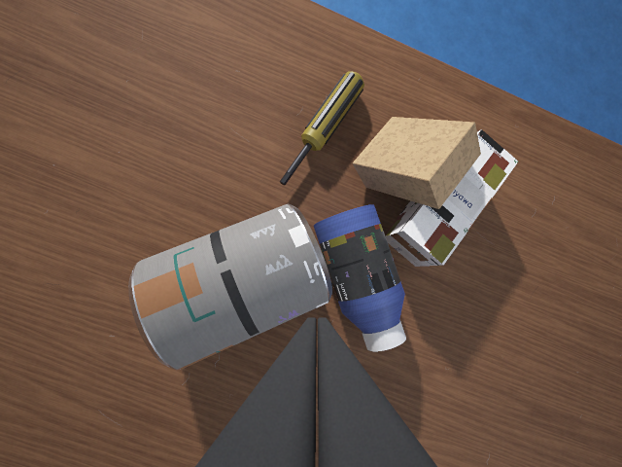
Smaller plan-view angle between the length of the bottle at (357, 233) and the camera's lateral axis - 72 degrees
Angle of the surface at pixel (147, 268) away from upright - 40 degrees
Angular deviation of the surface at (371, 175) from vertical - 0 degrees
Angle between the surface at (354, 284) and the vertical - 54 degrees
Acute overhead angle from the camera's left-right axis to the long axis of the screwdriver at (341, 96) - 57 degrees
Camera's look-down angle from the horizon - 79 degrees
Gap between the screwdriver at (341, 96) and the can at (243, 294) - 0.03 meters
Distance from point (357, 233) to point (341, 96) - 0.12 meters
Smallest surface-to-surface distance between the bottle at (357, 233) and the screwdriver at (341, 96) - 0.04 meters
